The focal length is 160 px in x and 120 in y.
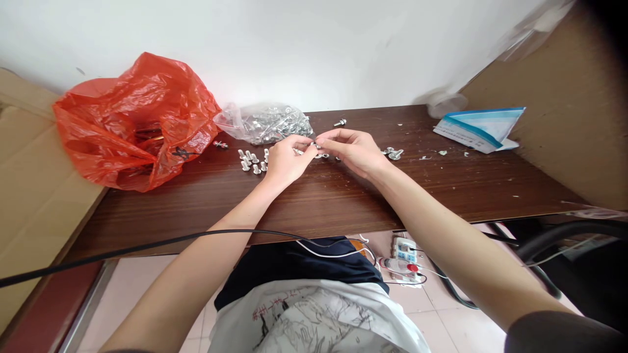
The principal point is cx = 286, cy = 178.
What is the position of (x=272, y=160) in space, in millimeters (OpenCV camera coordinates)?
(-21, -35, 232)

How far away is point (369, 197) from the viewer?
262 millimetres

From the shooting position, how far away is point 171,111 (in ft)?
1.26

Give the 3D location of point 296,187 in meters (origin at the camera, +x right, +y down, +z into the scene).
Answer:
(0.018, 0.020, 0.275)

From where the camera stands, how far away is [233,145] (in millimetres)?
353

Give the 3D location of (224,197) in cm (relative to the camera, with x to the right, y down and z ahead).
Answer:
(-10.4, 4.2, 26.4)

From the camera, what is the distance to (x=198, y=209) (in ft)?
0.84

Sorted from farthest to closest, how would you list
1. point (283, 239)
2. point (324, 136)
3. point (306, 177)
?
point (306, 177) > point (324, 136) > point (283, 239)

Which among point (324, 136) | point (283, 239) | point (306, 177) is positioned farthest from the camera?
point (306, 177)

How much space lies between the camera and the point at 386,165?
210 millimetres

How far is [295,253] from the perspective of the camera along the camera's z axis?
1.126 ft

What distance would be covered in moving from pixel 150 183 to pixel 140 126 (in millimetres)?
256

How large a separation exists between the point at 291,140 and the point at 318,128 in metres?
0.17

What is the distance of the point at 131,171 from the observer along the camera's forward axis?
300mm

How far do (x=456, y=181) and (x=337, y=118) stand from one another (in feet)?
0.98

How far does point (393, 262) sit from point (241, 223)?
84.3 cm

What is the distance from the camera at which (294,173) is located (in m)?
0.22

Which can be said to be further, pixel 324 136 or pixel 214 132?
pixel 214 132

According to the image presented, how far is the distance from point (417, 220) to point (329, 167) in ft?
0.54

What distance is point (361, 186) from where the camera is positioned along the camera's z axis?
275mm

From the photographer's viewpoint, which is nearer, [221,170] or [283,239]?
[283,239]

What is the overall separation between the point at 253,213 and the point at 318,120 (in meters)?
0.34

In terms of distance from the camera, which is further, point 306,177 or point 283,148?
point 306,177
